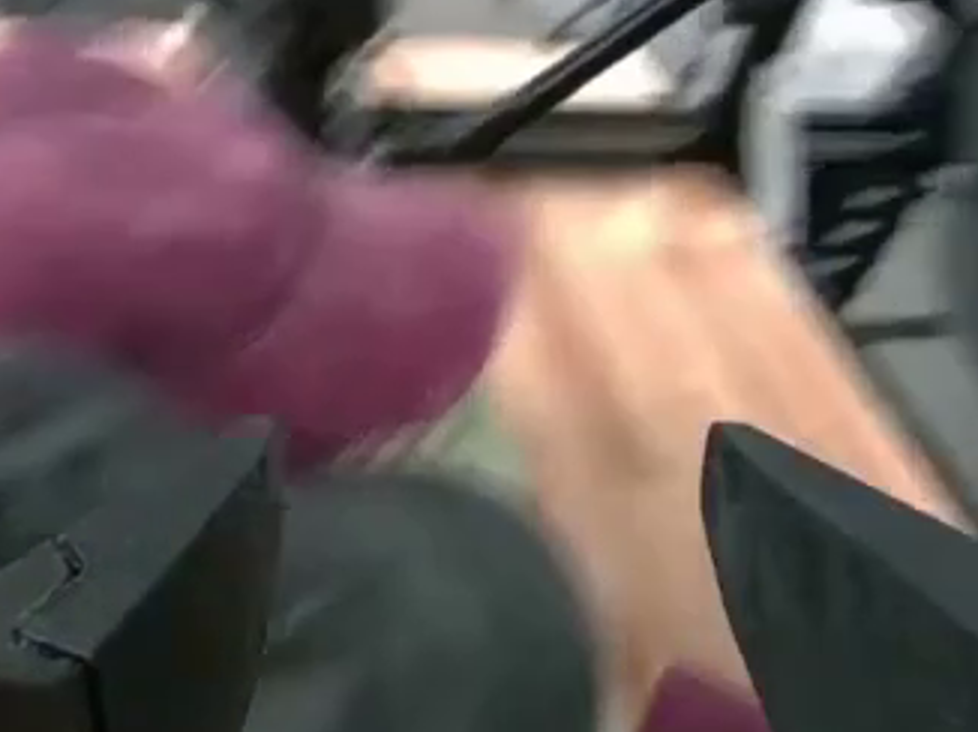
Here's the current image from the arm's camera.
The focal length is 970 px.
Could you tell me how far to the left or right the hat near x=100, y=211 is from the fingers? Use cm.
Left: 10.7 centimetres
if the hand moves 24 centimetres straight ahead, does it still fall short of the hat near x=100, y=211
No
